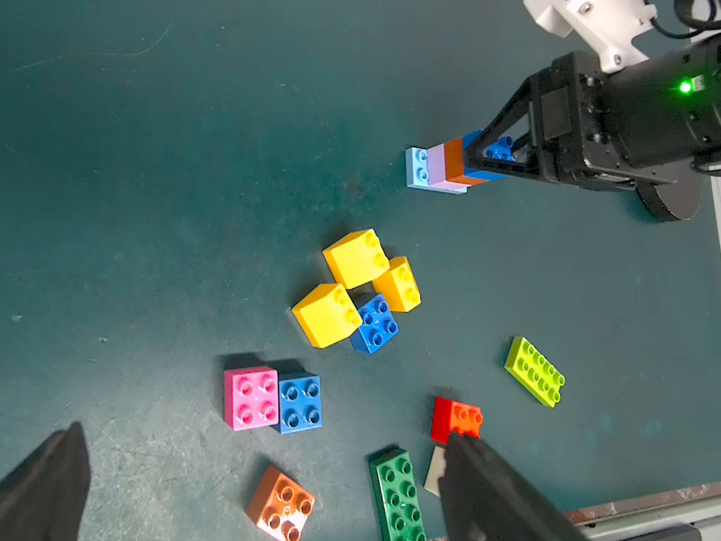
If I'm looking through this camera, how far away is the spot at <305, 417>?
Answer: 299 millimetres.
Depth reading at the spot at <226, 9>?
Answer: 287 millimetres.
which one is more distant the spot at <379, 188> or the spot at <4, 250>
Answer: The spot at <379, 188>.
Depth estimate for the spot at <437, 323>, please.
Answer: 391 millimetres.
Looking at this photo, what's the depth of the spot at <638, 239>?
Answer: 587 millimetres.
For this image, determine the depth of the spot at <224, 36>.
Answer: 285 millimetres.
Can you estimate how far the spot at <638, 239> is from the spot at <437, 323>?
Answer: 331 millimetres.
